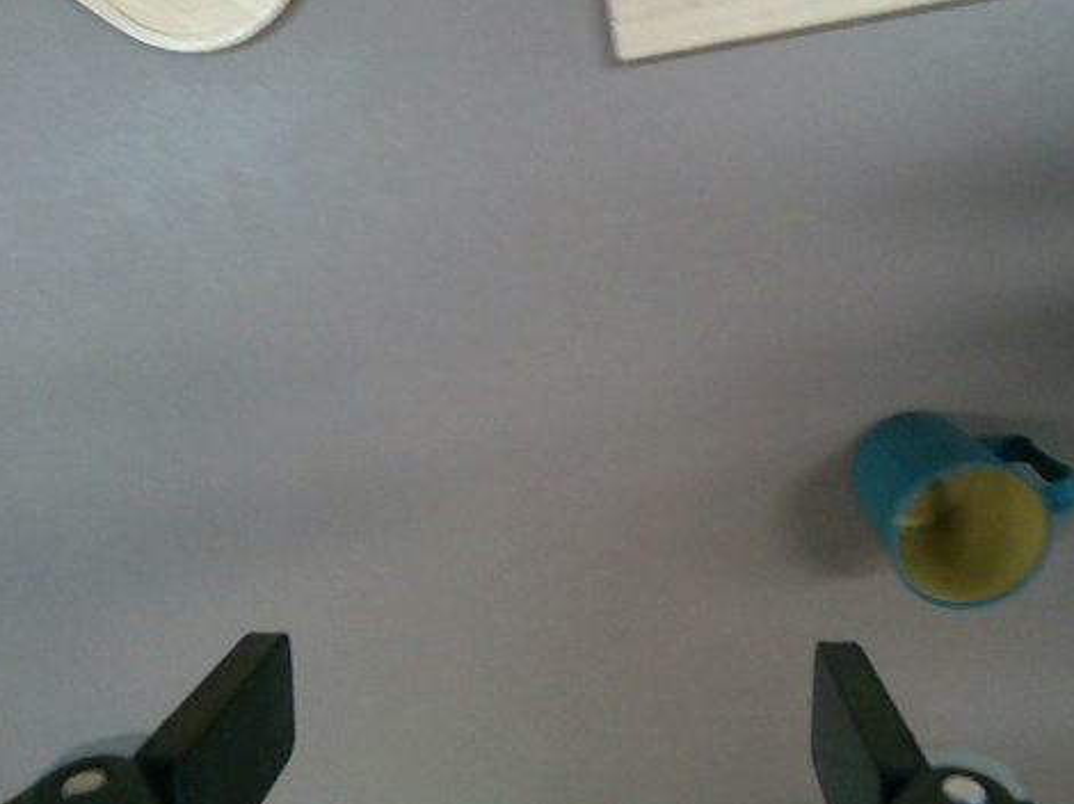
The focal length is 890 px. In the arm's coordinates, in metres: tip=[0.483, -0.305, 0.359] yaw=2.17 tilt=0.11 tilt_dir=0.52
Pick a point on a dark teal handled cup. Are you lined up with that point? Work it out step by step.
Dark teal handled cup: pixel (960, 517)
Going straight down, the gripper lands at: (598, 336)
Offset right in the image ≈ 0.209 m
Offset up in the image ≈ -0.105 m
Image right, in the arm's axes = (cos(yaw), sin(yaw)) = (cos(2.17), sin(2.17)) = (-0.564, 0.826)
Image up, in the arm's axes = (-sin(yaw), cos(yaw)) = (-0.826, -0.564)
Move = offset right × image right + offset up × image up = 0.209 × (-0.564, 0.826) + (-0.105) × (-0.826, -0.564) = (-0.031, 0.232) m
New position = tip + move = (0.483, -0.305) + (-0.031, 0.232) = (0.452, -0.073) m
Length of the move = √((-0.031)² + 0.232²) = 0.234 m
Lined up (within 0.02 m)? 0.234 ≥ 0.02, so no
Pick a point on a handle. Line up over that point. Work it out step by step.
Handle: pixel (1056, 503)
Going straight down, the gripper lands at: (598, 336)
Offset right in the image ≈ 0.239 m
Offset up in the image ≈ -0.079 m
Image right, in the arm's axes = (cos(yaw), sin(yaw)) = (cos(2.17), sin(2.17)) = (-0.564, 0.826)
Image up, in the arm's axes = (-sin(yaw), cos(yaw)) = (-0.826, -0.564)
Move = offset right × image right + offset up × image up = 0.239 × (-0.564, 0.826) + (-0.079) × (-0.826, -0.564) = (-0.070, 0.242) m
New position = tip + move = (0.483, -0.305) + (-0.070, 0.242) = (0.413, -0.063) m
Length of the move = √((-0.070)² + 0.242²) = 0.252 m
Lined up already (within 0.02 m)? 0.252 ≥ 0.02, so no
